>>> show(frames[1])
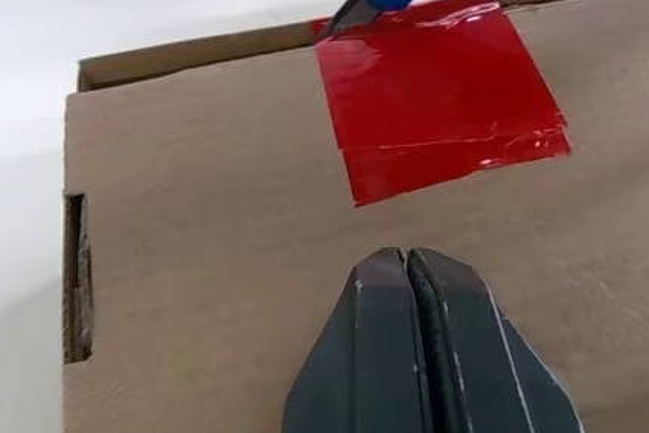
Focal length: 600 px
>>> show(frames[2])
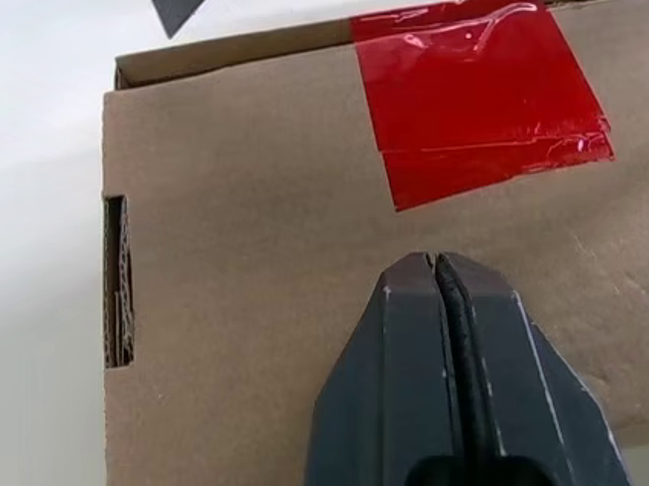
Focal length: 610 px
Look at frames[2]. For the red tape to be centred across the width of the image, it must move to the left.
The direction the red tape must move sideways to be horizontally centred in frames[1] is left.
